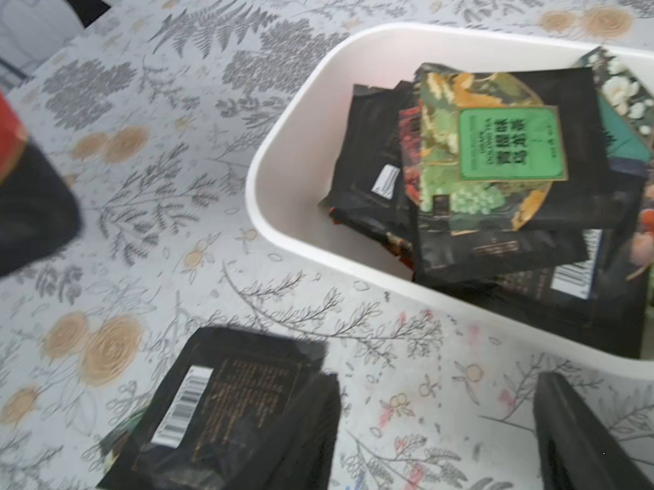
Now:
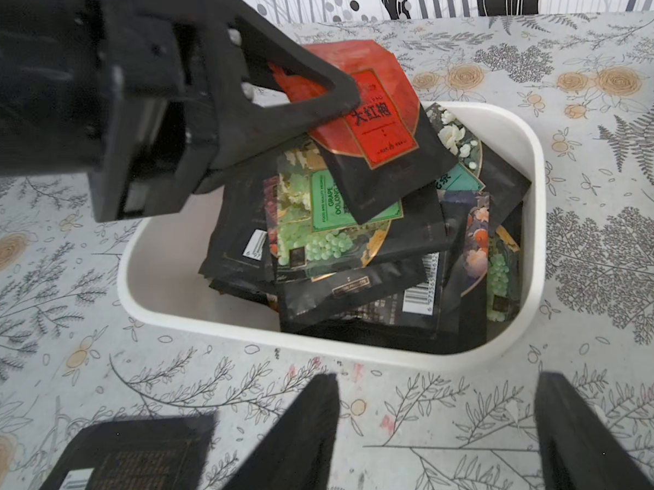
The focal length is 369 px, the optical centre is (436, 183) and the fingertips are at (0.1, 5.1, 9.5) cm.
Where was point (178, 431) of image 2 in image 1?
[290, 353]
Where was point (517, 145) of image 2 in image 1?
out of view
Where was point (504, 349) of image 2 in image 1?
out of view
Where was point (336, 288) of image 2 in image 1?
[478, 247]
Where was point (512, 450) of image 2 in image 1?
out of view
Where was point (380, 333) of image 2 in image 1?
[522, 307]
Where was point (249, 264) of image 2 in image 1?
[378, 201]
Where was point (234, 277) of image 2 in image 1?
[361, 212]
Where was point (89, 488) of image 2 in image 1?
[209, 387]
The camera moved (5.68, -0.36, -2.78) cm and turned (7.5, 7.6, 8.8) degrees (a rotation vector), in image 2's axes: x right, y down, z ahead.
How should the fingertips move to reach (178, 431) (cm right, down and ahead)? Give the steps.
Same point in image 1: (290, 353)
Lens distortion: small
Corrected for the turn = (290, 353) rotated by (-7.5, -7.6, -8.8) degrees = (252, 457)
Disparity in x = 252 - 178 = 74 px
Pixels from centre = 252 - 436 = -184 px
Depth = (focal length × move right - pixels from centre × move ahead) / disparity = (369 × 5.68 - (-184) × (-2.78)) / 74 = (2095.92 - 511.52) / 74 = 1584.4 / 74 = 21.4 cm
Right of the camera ≈ -15.0 cm
Down from the camera ≈ 13.4 cm
From the fingertips = (right, down, depth) - fingertips = (-15.0, 13.4, 21.4) - (0.1, 5.1, 9.5) = (-15.1, 8.3, 11.9) cm
Between the fingers? no
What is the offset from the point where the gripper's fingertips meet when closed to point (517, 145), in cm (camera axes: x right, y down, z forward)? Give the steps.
Same point in image 1: out of view, so can't triangulate
Depth by eye ≈ 24.3 cm
Right of the camera = (x - centre x) × depth / focal length = (517 - 436) × 24.3 / 369 = 5.3 cm
Down from the camera = (y - centre y) × depth / focal length = (145 - 183) × 24.3 / 369 = -2.5 cm
From the fingertips = (right, down, depth) - fingertips = (5.3, -2.5, 24.3) - (0.1, 5.1, 9.5) = (5.2, -7.6, 14.8) cm
Between the fingers? no
